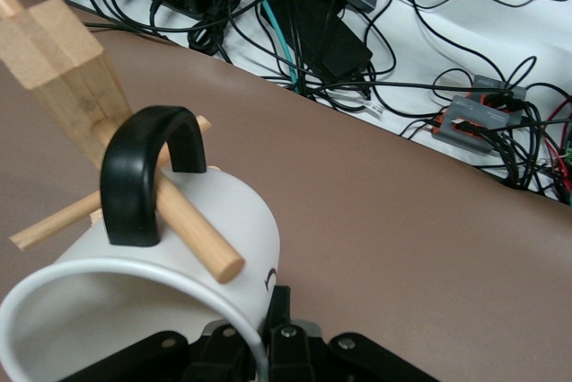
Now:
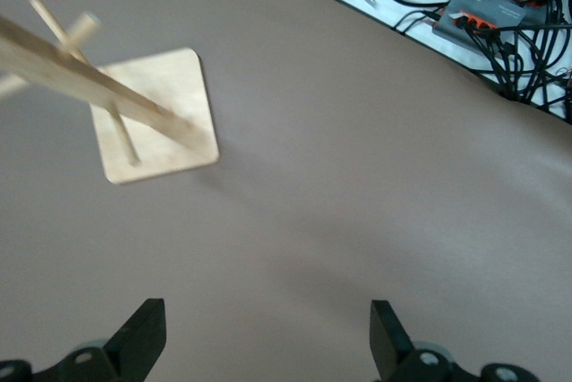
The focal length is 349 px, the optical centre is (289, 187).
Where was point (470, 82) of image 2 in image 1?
[476, 175]
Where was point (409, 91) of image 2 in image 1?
[429, 189]
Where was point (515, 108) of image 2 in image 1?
[518, 195]
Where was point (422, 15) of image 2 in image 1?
[423, 123]
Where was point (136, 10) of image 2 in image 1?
hidden
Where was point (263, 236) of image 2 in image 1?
hidden
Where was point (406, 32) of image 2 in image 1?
[411, 138]
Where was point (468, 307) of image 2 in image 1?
out of view
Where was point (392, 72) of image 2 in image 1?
[411, 173]
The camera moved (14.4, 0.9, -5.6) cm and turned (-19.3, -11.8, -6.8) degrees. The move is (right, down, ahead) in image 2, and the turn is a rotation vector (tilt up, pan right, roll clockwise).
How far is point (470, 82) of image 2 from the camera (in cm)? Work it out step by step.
Same point in image 1: (476, 175)
Lens distortion: small
With the camera's turn undone = (476, 175) rotated by (19.3, 11.8, 6.8) degrees = (607, 72)
Parallax in x = 607 − 470 = 137 px
Pixels from centre = 607 − 289 = 318 px
Depth = (focal length × move right − pixels from centre × move ahead) / parallax = (349 × 14.4 − 318 × (-5.6)) / 137 = (5025.6 − (-1780.8)) / 137 = 6806.4 / 137 = 49.7 cm
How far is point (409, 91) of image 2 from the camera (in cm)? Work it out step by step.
Same point in image 1: (429, 189)
Lens distortion: small
With the camera's turn undone = (429, 189) rotated by (19.3, 11.8, 6.8) degrees = (538, 85)
Parallax in x = 538 − 409 = 129 px
Pixels from centre = 538 − 289 = 249 px
Depth = (focal length × move right − pixels from centre × move ahead) / parallax = (349 × 14.4 − 249 × (-5.6)) / 129 = (5025.6 − (-1394.4)) / 129 = 6420 / 129 = 49.8 cm
